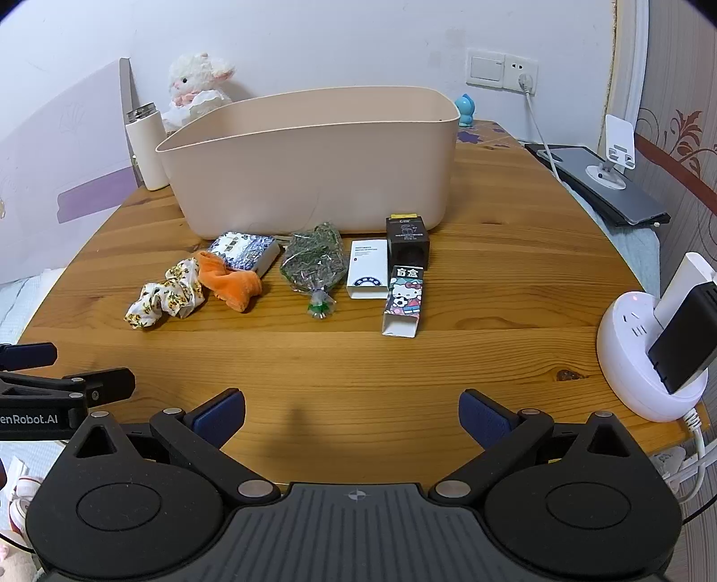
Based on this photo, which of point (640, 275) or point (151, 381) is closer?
point (151, 381)

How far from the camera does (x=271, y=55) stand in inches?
21.90

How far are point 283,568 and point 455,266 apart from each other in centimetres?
28.4

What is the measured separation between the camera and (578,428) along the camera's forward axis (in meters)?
0.078

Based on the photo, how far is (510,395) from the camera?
0.200m

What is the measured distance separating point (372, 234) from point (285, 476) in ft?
0.777

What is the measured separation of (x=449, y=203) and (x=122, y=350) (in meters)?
0.380

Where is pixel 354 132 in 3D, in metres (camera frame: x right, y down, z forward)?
(0.000, -0.142, 0.234)

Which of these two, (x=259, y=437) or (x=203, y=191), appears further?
(x=203, y=191)

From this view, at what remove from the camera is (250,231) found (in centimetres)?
32.1

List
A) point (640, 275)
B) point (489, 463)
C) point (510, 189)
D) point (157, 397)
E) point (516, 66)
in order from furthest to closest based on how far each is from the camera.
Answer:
point (516, 66), point (640, 275), point (510, 189), point (157, 397), point (489, 463)

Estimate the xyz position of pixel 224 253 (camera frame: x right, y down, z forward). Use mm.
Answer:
(-121, -57, 290)

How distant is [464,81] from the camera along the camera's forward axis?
58.8cm

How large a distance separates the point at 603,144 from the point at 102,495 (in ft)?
3.441

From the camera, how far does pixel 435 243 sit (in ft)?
1.032

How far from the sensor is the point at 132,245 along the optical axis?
1.207ft

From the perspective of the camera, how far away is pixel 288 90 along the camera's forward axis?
2.043 ft

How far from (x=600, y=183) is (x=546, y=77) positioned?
0.297 metres

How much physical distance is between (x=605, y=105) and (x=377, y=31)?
0.605 metres

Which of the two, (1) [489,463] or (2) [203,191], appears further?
(2) [203,191]

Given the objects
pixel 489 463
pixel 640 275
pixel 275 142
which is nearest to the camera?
pixel 489 463

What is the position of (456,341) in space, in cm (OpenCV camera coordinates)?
(7.3, 1.9, 23.4)

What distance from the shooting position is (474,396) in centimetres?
11.9
